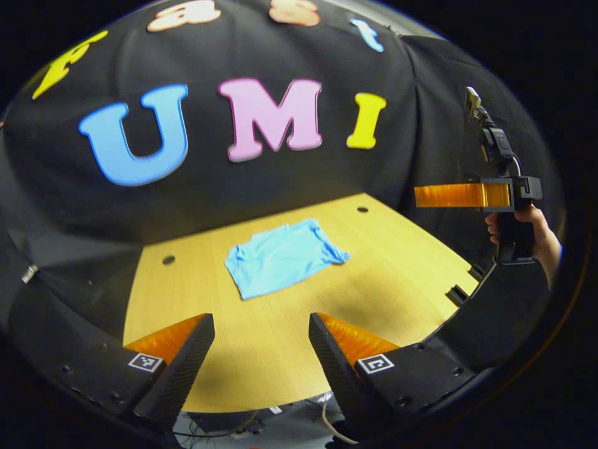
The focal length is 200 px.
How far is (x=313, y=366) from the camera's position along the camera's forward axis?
0.322 metres

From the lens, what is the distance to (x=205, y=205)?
2.074 feet

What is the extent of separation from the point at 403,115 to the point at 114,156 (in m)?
1.180

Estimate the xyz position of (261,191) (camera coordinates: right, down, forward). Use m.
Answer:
(-0.134, -0.135, 0.703)

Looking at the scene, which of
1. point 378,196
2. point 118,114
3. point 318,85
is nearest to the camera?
point 118,114

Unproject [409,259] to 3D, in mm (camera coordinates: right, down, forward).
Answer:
(378, 126, 590)

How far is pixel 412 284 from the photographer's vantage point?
1.644ft

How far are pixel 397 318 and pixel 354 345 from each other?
430mm

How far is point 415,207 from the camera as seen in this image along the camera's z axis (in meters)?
0.942

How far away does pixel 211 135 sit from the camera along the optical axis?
1.592 ft

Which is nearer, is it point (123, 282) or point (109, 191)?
point (109, 191)

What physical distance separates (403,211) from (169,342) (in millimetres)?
1165

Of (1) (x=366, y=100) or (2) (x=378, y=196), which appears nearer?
(1) (x=366, y=100)

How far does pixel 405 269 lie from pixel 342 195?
0.469 metres

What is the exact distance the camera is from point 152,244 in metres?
0.635

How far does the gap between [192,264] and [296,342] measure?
0.458 metres

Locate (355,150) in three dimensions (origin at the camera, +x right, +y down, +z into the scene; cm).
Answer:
(24.5, -34.4, 75.8)

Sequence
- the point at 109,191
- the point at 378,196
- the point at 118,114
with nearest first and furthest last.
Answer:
the point at 118,114 → the point at 109,191 → the point at 378,196

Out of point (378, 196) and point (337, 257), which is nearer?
point (337, 257)

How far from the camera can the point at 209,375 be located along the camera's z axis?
28.0 centimetres

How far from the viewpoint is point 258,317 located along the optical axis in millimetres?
440

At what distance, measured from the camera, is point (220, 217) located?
2.288 ft

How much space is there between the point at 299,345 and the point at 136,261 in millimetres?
760
